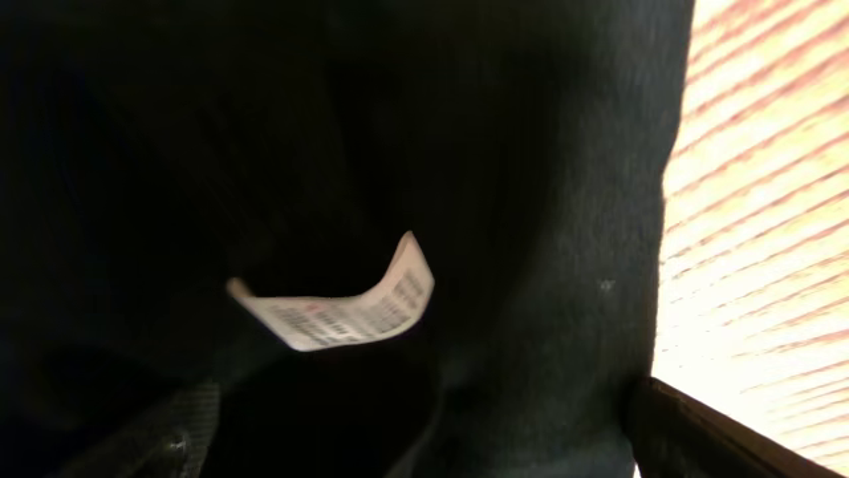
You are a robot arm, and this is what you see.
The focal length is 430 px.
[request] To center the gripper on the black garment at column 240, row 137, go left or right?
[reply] left
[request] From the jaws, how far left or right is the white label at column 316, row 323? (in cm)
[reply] left: 3 cm
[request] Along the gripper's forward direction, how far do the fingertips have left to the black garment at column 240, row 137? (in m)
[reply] about 0.03 m
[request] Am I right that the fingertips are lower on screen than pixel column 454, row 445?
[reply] no
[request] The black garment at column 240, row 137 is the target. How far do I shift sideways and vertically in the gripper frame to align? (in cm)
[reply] left: 4 cm, up: 5 cm
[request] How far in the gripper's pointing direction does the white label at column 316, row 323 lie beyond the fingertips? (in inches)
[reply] about 1 in
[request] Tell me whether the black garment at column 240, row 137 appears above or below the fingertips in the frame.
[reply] above
